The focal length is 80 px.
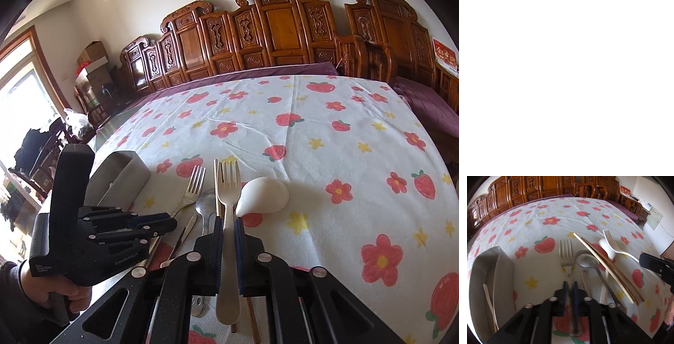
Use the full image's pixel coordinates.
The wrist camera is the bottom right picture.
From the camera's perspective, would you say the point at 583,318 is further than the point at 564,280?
No

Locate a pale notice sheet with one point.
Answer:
[654, 217]

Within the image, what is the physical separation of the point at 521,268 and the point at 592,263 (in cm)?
14.3

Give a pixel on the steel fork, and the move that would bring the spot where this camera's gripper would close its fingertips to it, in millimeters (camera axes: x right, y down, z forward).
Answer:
(566, 256), offset (-7, -50, 26)

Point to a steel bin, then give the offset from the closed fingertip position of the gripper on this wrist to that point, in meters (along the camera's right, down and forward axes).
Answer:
[504,269], offset (-0.113, -0.026, -0.028)

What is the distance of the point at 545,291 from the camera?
0.124 metres

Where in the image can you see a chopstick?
(489, 300)

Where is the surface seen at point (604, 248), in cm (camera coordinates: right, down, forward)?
(7.0, -3.3, 15.4)

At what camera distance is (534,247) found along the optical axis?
0.548 feet

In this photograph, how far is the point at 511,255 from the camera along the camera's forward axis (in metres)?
0.155

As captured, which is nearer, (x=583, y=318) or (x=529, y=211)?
(x=583, y=318)

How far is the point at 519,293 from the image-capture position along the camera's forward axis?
11.6 centimetres

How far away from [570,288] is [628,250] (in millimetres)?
187

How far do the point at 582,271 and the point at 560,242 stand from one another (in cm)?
8.4

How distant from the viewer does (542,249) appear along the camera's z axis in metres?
0.166

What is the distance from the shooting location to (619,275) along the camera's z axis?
142mm

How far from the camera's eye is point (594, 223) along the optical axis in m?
0.226

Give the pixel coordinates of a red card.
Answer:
[625,191]

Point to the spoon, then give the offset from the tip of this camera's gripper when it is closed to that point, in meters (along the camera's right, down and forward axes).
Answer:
(586, 258), offset (0.031, -0.045, 0.022)

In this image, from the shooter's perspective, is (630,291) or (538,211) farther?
(538,211)

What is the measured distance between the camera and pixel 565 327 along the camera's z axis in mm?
96

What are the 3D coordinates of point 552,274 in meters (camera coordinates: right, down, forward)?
(-0.032, 0.018, 0.139)

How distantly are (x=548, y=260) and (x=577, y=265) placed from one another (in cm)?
5.8
